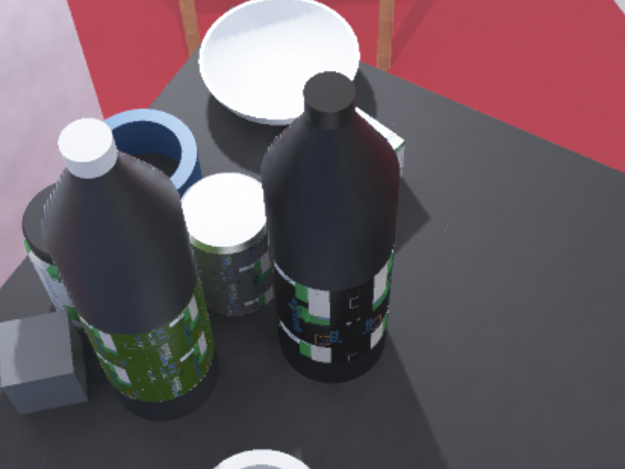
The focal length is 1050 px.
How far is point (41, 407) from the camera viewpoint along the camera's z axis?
2.719ft

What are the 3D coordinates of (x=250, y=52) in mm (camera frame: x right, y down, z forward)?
(-59, -175, 1011)

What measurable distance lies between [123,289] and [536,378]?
36.3 cm

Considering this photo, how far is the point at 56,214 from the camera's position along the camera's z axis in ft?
2.040

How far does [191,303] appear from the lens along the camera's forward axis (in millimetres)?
713

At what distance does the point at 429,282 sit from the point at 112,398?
278 millimetres

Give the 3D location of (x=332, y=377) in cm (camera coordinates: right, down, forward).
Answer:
(1.6, 11.3, 83.0)

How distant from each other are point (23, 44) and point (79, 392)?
20.90 inches

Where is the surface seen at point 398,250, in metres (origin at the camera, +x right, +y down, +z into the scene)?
(0.074, 0.014, 0.903)

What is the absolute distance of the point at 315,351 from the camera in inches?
31.24

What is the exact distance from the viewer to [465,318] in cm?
86.8

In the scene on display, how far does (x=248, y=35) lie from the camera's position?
1.009m

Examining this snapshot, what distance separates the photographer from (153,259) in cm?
63.2

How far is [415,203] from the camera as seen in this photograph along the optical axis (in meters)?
0.928

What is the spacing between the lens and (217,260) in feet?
2.597
